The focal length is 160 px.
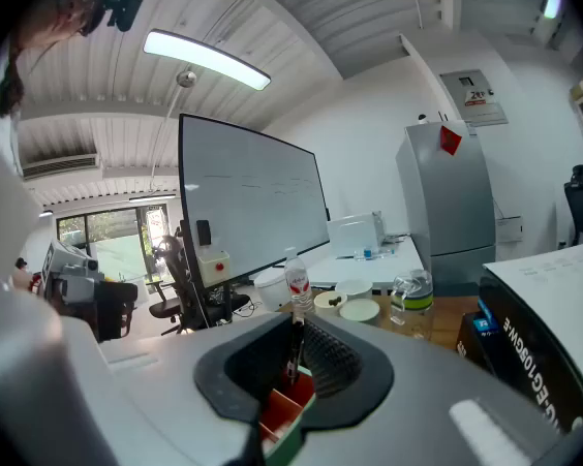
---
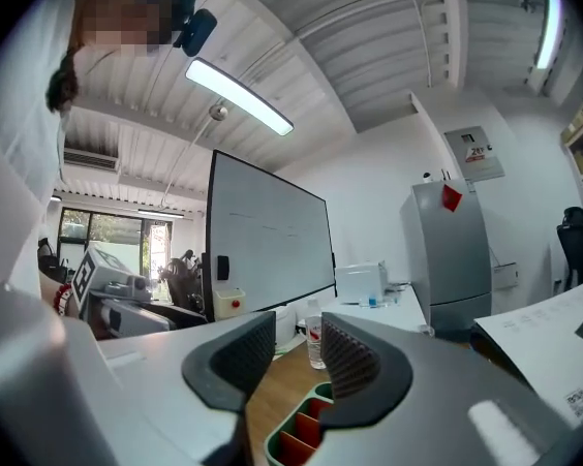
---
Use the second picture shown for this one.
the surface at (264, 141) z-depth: 242.7 cm
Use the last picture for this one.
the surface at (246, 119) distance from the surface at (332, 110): 124.2 cm
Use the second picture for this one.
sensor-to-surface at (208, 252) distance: 66.9 cm
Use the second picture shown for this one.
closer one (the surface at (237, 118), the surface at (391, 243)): The surface at (391, 243)
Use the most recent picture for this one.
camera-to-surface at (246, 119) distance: 199.6 cm
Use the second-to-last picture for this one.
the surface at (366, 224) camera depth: 84.5 cm
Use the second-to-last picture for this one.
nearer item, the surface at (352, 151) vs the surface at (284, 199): The surface at (284, 199)
